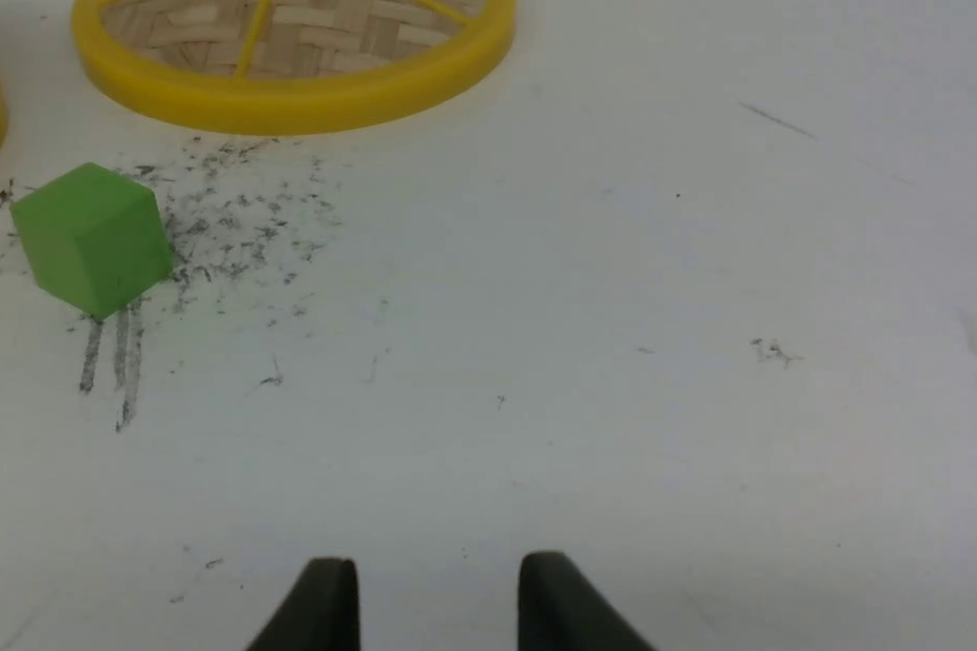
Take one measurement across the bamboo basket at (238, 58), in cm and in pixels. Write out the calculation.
Actual size ≈ 19.6 cm
Opposite edges: (83, 58), (501, 58)
Size in the image = 501 - 83 = 418 px
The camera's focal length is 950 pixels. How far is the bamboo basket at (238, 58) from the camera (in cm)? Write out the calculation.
Distance = focal length × actual size / size in the image = 950 × 19.6 / 418 = 44.5 cm
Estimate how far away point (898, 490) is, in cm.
27.3
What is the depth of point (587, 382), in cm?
30.8
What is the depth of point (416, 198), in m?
0.387
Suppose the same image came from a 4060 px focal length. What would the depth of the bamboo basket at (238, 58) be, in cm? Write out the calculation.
Distance = focal length × actual size / size in the image = 4060 × 19.6 / 418 = 190.4 cm
